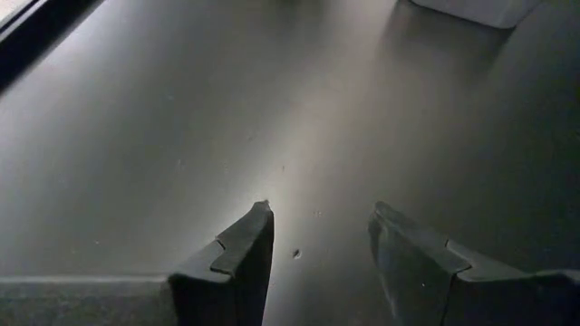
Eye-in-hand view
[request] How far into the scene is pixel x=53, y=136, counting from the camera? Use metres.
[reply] Pixel x=53, y=136 is at a depth of 0.248 m.
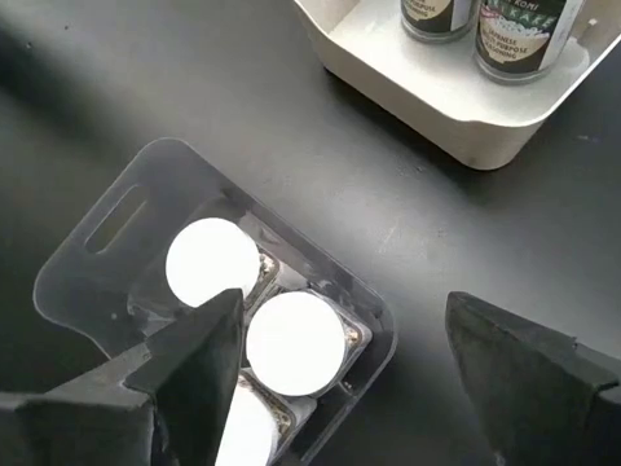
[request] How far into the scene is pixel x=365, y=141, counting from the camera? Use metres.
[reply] Pixel x=365, y=141 is at a depth of 0.322 m.
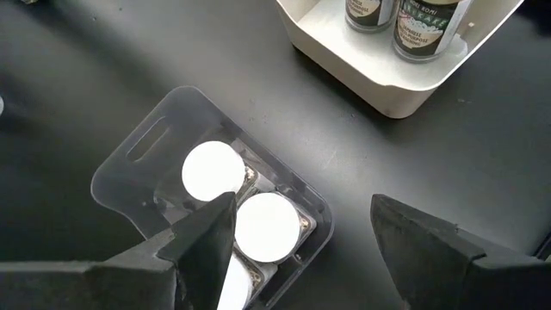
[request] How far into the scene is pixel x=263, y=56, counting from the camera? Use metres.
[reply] Pixel x=263, y=56 is at a depth of 0.351 m.
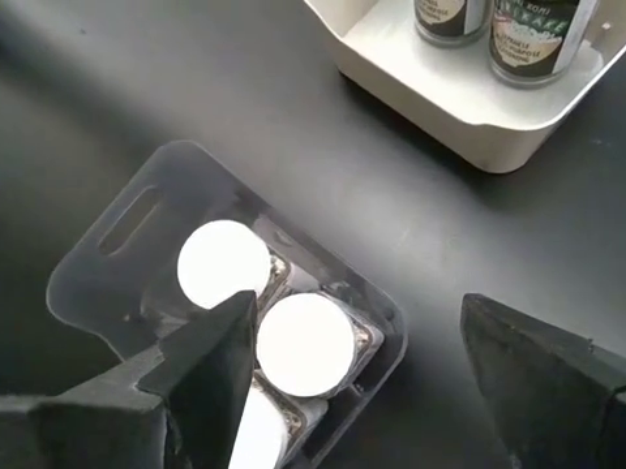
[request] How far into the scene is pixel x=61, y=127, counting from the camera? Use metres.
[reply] Pixel x=61, y=127 is at a depth of 0.412 m.
